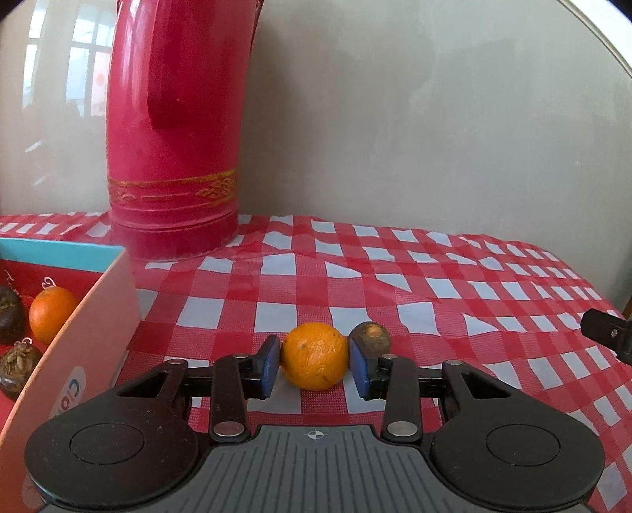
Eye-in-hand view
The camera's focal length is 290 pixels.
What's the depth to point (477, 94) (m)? roughly 0.324 m
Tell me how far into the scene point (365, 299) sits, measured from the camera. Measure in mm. roughly 235 mm
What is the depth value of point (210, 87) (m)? roughly 0.197 m
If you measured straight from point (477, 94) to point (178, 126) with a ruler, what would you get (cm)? roughly 39.5 cm
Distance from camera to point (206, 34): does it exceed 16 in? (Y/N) N
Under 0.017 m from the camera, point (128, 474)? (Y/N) N
